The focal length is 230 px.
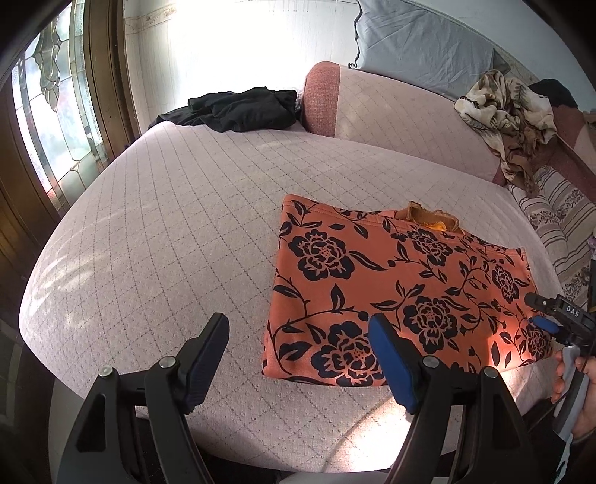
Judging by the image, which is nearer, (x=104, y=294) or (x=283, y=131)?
(x=104, y=294)

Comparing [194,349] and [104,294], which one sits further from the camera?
[104,294]

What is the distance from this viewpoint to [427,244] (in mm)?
300

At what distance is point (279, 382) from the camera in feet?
0.640

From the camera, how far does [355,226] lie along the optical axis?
0.311m

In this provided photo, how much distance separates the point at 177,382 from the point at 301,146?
549mm

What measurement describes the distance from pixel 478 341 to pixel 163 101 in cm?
136.2

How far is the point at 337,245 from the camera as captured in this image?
275 millimetres

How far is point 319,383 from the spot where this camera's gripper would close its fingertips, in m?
0.098

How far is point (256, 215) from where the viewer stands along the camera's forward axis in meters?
0.338

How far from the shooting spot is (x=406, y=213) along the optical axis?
1.130ft

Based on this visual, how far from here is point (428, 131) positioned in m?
0.537

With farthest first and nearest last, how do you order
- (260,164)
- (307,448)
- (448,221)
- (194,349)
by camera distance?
(260,164), (448,221), (307,448), (194,349)

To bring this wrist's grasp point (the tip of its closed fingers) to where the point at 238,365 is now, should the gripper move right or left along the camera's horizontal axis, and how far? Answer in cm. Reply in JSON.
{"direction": "left", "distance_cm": 5.7}

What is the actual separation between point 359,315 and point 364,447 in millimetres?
143

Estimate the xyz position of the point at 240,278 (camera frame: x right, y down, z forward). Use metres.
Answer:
(-0.067, 0.026, 0.265)

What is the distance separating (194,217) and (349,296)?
25.5 cm

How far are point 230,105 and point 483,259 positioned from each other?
67.9cm

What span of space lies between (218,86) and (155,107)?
0.384 metres

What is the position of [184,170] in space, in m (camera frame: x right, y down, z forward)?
(-0.236, -0.178, 0.413)

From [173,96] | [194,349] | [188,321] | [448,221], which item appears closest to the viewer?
[194,349]

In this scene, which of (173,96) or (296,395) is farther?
(173,96)

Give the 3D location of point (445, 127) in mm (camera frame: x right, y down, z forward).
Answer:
(463, -402, 520)

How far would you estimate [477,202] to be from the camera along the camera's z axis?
0.450 metres

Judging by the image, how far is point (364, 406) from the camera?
0.605 ft

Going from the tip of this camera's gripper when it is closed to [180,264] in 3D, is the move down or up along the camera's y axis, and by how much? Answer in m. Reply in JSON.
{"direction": "up", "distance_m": 0.024}

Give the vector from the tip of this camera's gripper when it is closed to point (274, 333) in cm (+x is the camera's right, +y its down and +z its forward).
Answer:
(-2.0, 3.4, 6.5)
